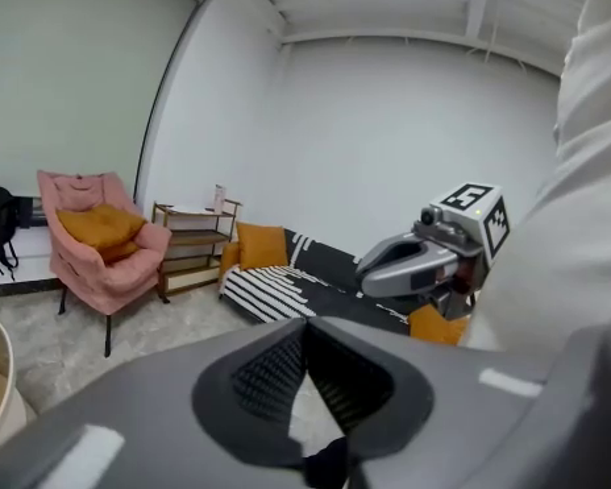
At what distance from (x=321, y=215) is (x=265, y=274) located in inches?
28.95

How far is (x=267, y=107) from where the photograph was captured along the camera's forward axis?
1841 millimetres

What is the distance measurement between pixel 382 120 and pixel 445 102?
578 millimetres

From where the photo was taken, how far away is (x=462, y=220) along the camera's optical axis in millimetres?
177

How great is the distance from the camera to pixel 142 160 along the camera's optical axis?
4.101ft

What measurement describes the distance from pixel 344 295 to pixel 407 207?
86.7 centimetres

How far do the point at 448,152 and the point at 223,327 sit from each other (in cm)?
218.9

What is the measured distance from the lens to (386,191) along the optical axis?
5.008ft

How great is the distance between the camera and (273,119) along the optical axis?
183.8 centimetres

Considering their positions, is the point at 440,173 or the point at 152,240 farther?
the point at 440,173

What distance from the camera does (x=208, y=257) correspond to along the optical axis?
1982mm

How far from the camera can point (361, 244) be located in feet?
5.48

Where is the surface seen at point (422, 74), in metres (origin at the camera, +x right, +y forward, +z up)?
(1.042, 1.211, 1.451)

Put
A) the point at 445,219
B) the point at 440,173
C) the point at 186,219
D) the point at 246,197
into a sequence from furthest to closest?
the point at 246,197 → the point at 186,219 → the point at 440,173 → the point at 445,219

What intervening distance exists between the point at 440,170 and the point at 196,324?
216.8 centimetres

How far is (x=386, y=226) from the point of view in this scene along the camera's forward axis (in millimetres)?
1566

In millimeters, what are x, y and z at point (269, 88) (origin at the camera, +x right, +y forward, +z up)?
(-398, 1783, 1726)

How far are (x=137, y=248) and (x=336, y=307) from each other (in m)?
1.38

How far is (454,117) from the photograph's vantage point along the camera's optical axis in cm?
119.5

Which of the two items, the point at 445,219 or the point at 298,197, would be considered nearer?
the point at 445,219

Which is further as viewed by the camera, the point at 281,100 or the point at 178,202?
the point at 281,100

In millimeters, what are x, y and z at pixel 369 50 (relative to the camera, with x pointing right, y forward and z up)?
(639, 1331, 1838)

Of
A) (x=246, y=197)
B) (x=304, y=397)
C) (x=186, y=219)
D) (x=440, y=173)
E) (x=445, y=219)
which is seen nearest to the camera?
(x=445, y=219)
